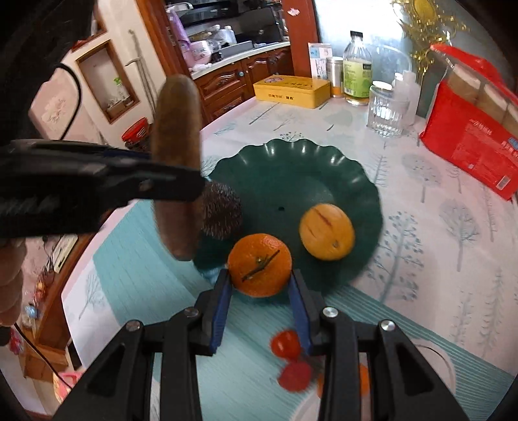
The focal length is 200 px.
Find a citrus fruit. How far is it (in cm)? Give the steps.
Position in the image: (259, 259)
Endpoints: (227, 265), (291, 265)
Size in pixels = 291 - 227 = 64 px
True size ≈ 3.7 cm
Depth = focal length × true size / size in pixels = 200 × 3.7 / 64 = 11.6 cm
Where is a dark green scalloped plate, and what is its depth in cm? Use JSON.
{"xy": [279, 178], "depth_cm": 27.2}
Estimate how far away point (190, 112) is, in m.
0.098
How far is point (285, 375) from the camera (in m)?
0.127
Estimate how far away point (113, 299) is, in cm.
22.1
